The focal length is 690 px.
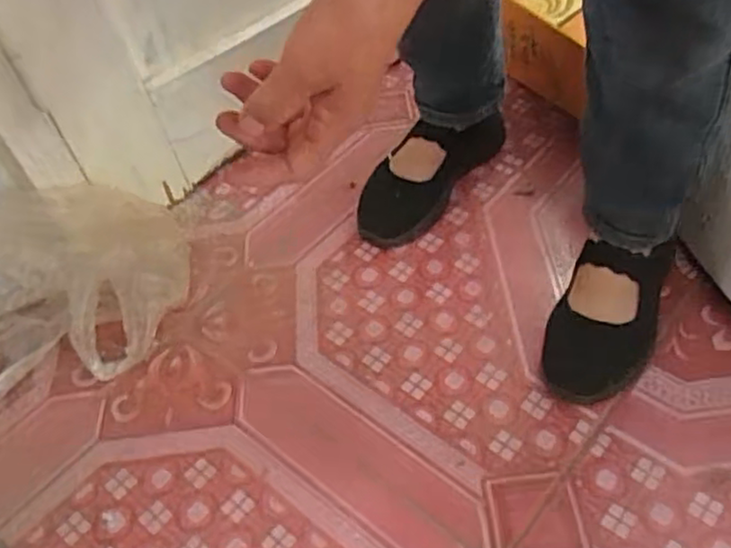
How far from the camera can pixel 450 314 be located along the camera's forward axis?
69.6cm

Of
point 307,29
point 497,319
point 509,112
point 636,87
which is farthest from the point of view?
point 509,112

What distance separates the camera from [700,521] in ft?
1.74

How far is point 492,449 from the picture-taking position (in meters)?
0.60

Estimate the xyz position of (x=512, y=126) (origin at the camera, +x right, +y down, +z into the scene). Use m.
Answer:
(0.185, -0.185, 0.862)

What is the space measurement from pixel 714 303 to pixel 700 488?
0.19 meters

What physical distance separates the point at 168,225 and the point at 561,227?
42.2 centimetres

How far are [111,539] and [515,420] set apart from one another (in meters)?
0.36

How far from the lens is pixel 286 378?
0.93 m

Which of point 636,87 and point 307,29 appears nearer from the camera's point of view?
point 307,29

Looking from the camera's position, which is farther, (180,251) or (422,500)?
(180,251)

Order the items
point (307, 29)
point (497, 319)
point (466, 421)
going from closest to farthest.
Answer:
point (307, 29) < point (466, 421) < point (497, 319)

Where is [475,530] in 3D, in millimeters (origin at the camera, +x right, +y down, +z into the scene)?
(90, 211, 557)

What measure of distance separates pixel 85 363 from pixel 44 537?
164 millimetres

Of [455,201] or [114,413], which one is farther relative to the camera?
[455,201]

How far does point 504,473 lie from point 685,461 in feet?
0.50

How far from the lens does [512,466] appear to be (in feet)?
1.92

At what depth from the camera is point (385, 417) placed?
632 mm

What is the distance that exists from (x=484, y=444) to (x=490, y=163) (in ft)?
1.21

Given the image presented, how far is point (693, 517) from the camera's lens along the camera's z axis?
1.754 feet

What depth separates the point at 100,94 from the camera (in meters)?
0.72

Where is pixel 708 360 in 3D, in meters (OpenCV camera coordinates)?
(0.321, 0.082, 0.628)

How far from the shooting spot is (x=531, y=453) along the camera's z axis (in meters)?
0.59
